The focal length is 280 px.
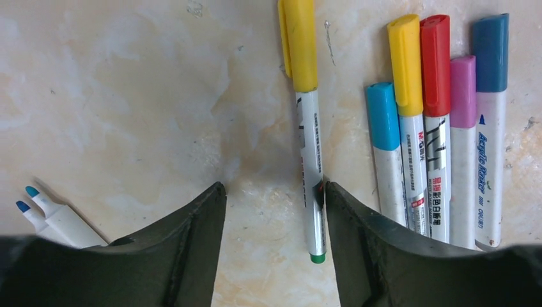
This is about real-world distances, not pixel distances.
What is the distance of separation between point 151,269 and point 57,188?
0.137 metres

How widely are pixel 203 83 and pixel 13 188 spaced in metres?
0.131

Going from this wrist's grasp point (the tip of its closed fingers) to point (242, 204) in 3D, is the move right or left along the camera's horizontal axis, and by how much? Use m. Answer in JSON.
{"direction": "left", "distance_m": 0.019}

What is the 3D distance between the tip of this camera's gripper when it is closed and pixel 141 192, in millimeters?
76

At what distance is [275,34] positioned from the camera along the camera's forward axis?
4.80 inches

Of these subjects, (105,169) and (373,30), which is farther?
(105,169)

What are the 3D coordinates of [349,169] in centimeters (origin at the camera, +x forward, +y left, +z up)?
(14.6, -3.9, -0.9)

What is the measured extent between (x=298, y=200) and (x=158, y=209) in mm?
81

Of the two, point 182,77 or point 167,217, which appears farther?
point 182,77

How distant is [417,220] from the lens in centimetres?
14.5

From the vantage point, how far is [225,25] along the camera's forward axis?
0.397 ft

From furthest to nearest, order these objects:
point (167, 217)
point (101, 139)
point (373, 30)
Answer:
point (101, 139) > point (373, 30) > point (167, 217)

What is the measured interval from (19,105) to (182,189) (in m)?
0.091

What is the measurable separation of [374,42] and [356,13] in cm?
1.5

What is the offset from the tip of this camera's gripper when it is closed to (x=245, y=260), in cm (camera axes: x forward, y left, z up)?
(2.3, 1.9, -4.8)

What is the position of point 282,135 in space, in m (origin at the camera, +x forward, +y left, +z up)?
(0.140, -0.004, 0.009)

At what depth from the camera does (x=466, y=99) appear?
0.393 feet

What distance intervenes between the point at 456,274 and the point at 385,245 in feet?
0.076

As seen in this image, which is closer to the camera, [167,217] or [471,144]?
[167,217]

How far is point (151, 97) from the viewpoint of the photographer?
13.4cm

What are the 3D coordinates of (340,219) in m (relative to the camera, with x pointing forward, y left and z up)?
(0.112, -0.026, -0.026)

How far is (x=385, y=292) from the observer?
0.218 ft

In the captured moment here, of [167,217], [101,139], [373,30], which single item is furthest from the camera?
[101,139]

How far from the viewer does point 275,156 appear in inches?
5.68

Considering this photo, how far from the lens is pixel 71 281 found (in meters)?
0.042

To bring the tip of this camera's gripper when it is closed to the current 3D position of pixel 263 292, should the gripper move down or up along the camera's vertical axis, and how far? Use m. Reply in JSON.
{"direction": "down", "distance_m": 0.073}

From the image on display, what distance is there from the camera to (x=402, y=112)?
12.5 cm
